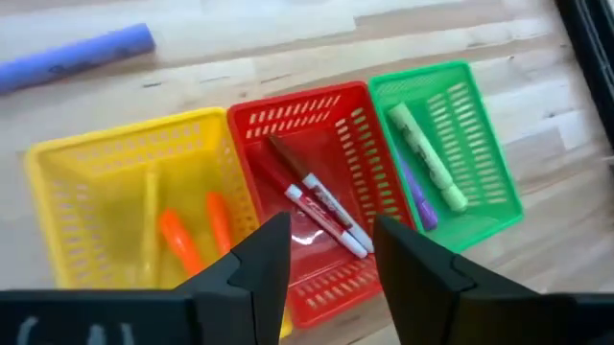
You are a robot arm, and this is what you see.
If an object sitting exactly at the photo's centre swapped places with the green basket at (451, 144), which way would that object move, right or left?
A) left
B) right
Answer: B
Is a rightward sweep from the image centre the one that risks meeting the yellow basket at (114, 192)?
A) yes
B) no
Answer: B
